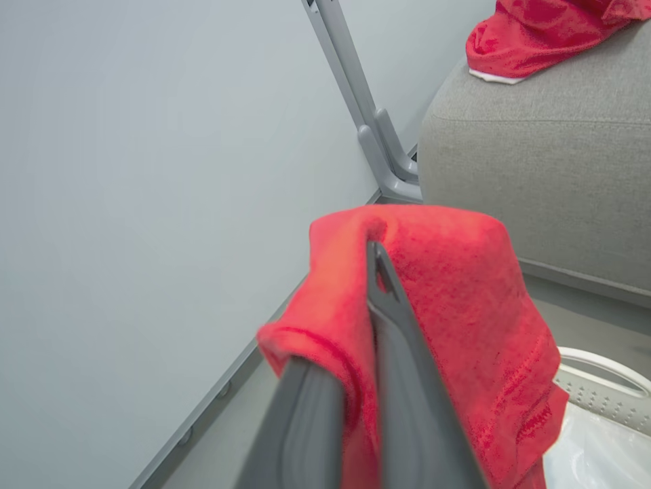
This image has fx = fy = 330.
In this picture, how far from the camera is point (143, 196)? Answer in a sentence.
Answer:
It's roughly 46.4cm from the lens.
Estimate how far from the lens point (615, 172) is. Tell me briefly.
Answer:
Somewhere near 30.0cm.
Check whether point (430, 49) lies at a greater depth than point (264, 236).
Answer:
Yes
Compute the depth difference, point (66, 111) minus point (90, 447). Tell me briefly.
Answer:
-11.5cm.
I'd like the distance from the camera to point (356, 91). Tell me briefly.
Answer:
67.5cm from the camera.
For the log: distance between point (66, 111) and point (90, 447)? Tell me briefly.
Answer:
About 46.8cm.
